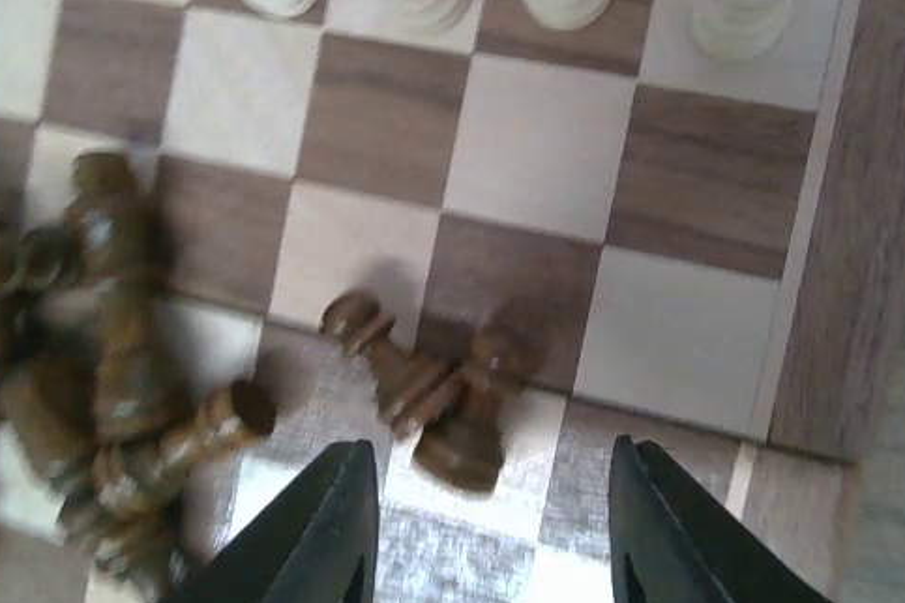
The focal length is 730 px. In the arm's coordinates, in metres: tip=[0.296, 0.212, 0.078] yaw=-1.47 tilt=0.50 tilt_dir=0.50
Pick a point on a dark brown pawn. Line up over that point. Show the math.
Dark brown pawn: at (418, 386)
Spot straight below the gripper: (536, 415)
Error right in the image ≈ -0.018 m
Error up in the image ≈ 0.008 m
Image right, in the arm's axes = (cos(yaw), sin(yaw)) = (cos(-1.47), sin(-1.47)) = (0.101, -0.995)
Image up, in the arm's axes = (-sin(yaw), cos(yaw)) = (0.995, 0.101)
Move = error right * image right + error up * image up = -0.018 * (0.101, -0.995) + 0.008 * (0.995, 0.101) = (0.006, 0.019) m
New position = tip + move = (0.296, 0.212) + (0.006, 0.019) = (0.302, 0.231) m
Distance to move = sqrt(0.006^2 + 0.019^2) = 0.01992 m
Lined up before the move (within 0.02 m)? 0.01992 < 0.02, so yes
